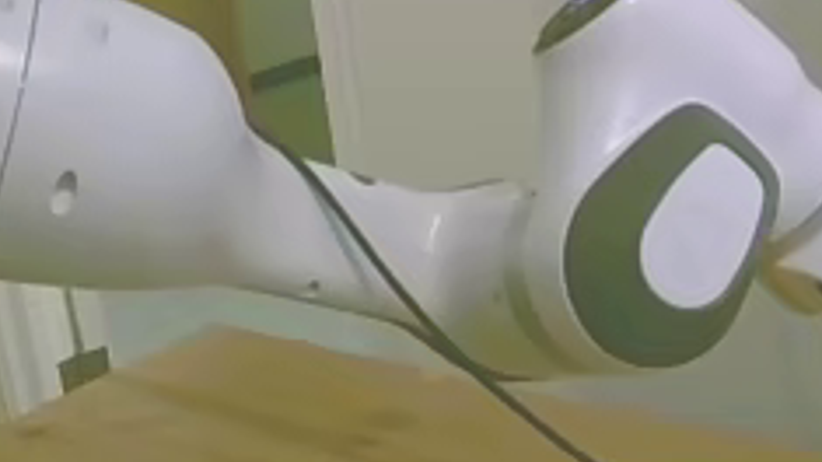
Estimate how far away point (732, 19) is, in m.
0.588
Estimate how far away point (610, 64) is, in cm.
56.8
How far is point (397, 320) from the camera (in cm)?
62.6
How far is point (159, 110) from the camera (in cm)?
45.5
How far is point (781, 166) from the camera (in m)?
0.586
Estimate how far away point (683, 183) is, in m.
0.541
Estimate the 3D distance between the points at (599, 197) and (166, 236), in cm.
17.2
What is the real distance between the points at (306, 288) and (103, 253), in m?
0.148
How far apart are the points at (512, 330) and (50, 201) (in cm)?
22.3
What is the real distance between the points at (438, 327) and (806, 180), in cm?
17.5
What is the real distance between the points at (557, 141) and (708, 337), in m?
0.100
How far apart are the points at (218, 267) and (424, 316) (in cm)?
12.7
